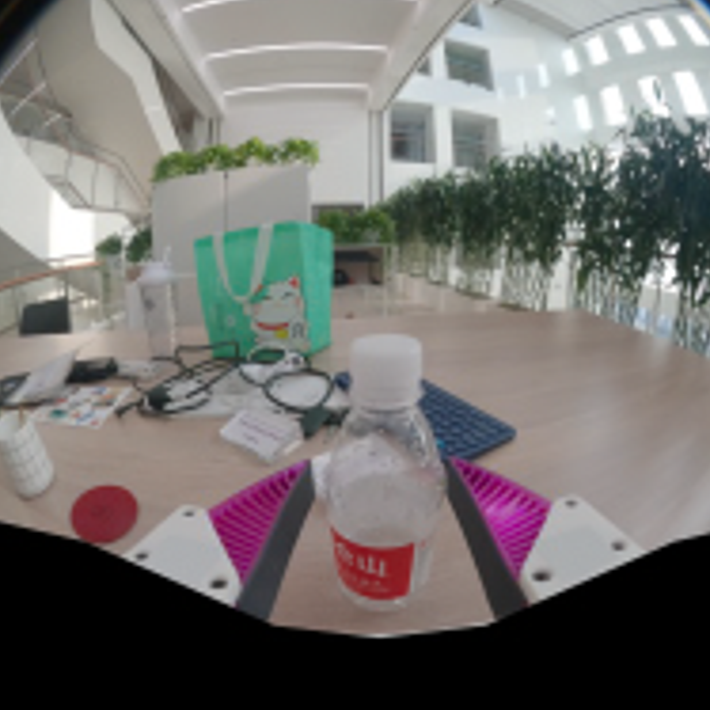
Query: Which is at a greater distance from the camera, the spot at (x=560, y=195) or the pale desk at (x=582, y=389)? Use a full sentence.
Result: Between the spot at (x=560, y=195) and the pale desk at (x=582, y=389), the more distant from the lens is the spot at (x=560, y=195).
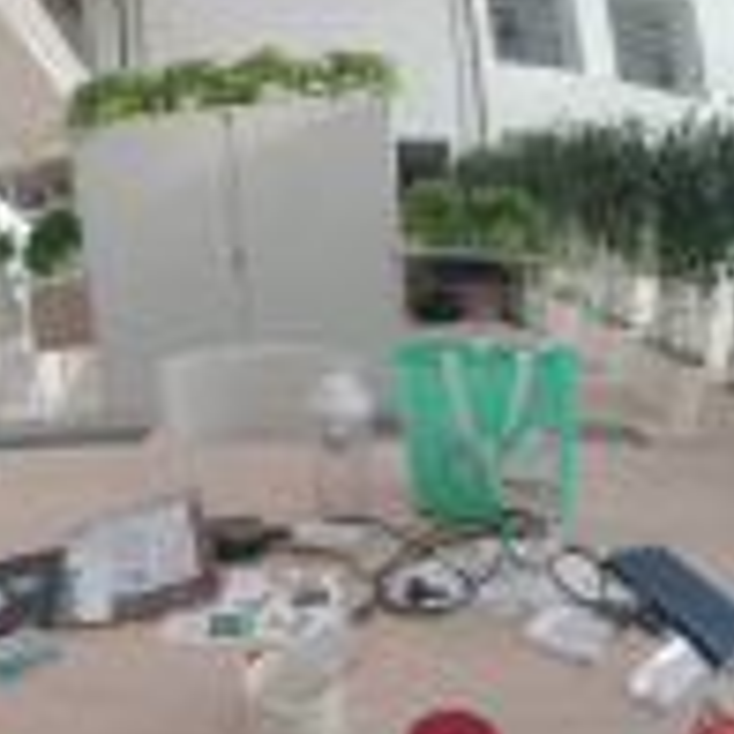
Query: Which is at a greater distance from the camera, the small white cup at (x=295, y=685) or the teal bag at (x=490, y=430)? Use a full sentence.
Result: Between the small white cup at (x=295, y=685) and the teal bag at (x=490, y=430), the more distant from the lens is the teal bag.
